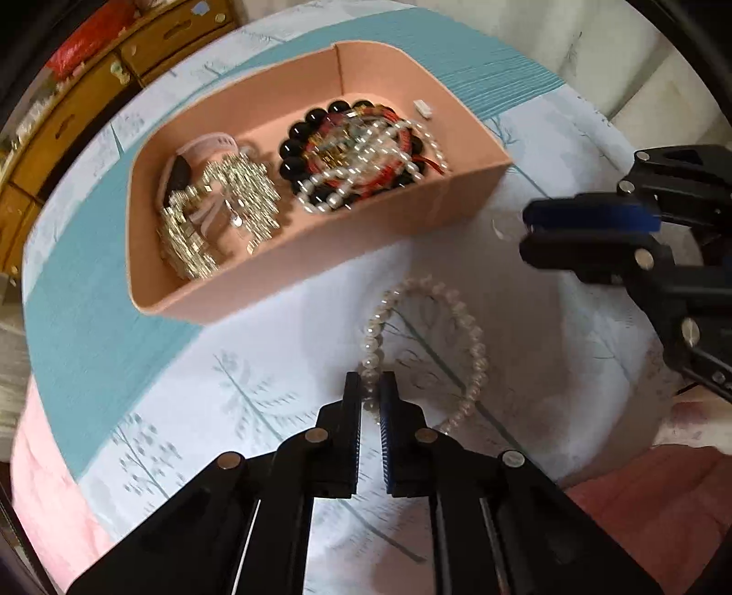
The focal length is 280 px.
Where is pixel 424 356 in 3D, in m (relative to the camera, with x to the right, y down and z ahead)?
(0.028, 0.022, 0.129)

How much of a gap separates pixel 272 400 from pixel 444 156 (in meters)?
0.160

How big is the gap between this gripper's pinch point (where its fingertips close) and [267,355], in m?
0.049

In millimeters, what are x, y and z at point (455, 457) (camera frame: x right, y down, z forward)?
(25, 40, 66)

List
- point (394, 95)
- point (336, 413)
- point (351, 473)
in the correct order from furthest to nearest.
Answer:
1. point (394, 95)
2. point (336, 413)
3. point (351, 473)

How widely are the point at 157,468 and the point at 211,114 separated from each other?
22.5 cm

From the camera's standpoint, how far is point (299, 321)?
0.439 ft

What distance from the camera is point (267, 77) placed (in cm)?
12.1

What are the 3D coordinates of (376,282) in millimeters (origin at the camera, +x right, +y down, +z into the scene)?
(6, -14, 136)

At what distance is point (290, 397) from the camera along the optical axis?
0.418 ft

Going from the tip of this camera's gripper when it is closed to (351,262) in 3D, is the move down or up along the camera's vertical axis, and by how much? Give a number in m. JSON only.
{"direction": "up", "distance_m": 0.058}

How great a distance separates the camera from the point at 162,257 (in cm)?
12.2

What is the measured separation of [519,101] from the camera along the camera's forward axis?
16.4 cm

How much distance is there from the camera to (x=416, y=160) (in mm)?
129

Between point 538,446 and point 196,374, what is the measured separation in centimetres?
19.0

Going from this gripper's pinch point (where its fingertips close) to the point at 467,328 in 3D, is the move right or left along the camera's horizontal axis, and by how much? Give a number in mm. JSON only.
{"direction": "right", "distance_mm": 51}

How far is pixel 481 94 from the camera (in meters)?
0.164

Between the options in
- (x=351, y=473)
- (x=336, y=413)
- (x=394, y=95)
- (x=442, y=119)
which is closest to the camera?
(x=351, y=473)

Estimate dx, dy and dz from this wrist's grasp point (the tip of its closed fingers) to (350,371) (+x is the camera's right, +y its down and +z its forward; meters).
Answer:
(-0.006, -0.006, -0.001)

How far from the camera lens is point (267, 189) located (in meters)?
0.127

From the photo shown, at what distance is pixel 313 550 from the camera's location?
11.2cm

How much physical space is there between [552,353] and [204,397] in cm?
18.9

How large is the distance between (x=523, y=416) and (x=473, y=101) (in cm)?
22.0

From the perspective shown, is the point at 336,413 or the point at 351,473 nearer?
the point at 351,473

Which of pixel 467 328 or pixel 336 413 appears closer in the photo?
pixel 336 413

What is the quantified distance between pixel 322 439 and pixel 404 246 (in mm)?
100

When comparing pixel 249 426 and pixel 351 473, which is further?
pixel 249 426
